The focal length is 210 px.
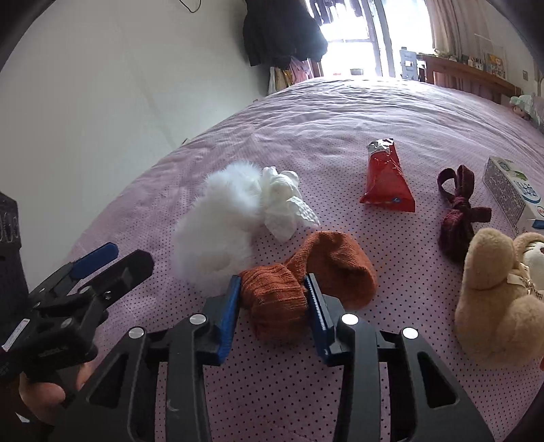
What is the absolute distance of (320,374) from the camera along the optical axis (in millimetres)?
92

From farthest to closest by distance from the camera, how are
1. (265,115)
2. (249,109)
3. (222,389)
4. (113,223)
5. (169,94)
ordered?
(169,94), (249,109), (265,115), (113,223), (222,389)

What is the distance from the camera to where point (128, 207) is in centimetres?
28.2

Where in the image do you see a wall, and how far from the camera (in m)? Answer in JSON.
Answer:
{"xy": [119, 102], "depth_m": 0.794}

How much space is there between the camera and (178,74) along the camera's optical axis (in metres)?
1.051

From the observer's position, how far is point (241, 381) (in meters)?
0.098

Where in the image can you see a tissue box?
(510, 190)

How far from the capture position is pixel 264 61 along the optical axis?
1.512 meters

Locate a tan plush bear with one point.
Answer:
(500, 299)

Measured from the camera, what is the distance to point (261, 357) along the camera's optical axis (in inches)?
4.21

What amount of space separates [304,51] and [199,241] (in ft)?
7.197

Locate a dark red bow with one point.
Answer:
(457,207)

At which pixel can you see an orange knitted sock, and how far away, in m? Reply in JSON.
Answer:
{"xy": [306, 275], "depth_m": 0.111}

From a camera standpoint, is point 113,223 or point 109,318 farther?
point 113,223

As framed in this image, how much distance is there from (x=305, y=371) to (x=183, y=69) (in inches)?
65.89

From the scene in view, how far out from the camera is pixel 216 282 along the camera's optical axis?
0.431ft

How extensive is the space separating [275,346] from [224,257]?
0.213 feet

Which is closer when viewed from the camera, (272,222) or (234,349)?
(234,349)

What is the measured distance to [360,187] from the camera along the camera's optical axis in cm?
18.9

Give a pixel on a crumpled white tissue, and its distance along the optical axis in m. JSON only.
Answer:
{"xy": [284, 202], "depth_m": 0.156}

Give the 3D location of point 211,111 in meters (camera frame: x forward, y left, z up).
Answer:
(1.417, 0.471, 0.925)

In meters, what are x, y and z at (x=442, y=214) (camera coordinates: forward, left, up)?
(0.138, -0.150, 0.012)

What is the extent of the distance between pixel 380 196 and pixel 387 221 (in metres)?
0.021
